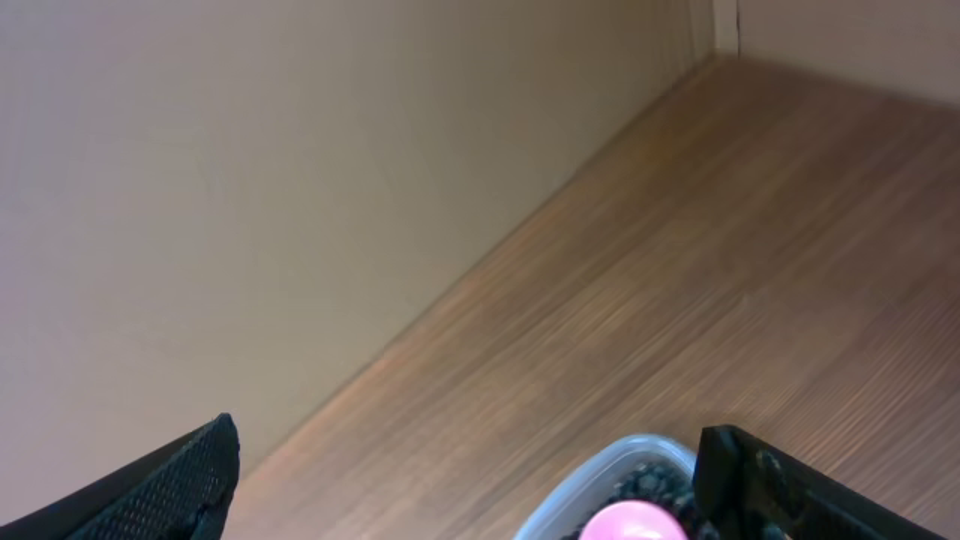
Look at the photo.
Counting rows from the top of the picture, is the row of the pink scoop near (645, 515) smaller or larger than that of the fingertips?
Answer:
larger
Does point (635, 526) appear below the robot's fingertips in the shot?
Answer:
yes
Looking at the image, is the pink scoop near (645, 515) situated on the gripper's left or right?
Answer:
right
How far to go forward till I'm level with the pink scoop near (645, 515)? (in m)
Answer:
approximately 0.16 meters
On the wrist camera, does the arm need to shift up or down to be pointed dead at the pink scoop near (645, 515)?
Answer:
down
